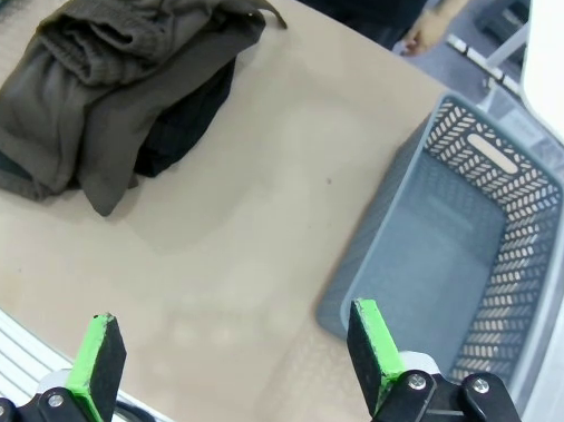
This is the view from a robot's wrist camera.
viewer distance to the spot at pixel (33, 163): 39 centimeters.
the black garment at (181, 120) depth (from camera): 42 centimeters.
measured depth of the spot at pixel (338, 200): 51 centimeters.
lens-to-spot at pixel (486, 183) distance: 53 centimeters.
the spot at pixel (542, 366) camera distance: 77 centimeters.
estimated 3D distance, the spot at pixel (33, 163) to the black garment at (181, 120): 17 centimeters.
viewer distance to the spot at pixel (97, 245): 44 centimeters.
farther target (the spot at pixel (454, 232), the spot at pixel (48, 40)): The spot at pixel (454, 232).
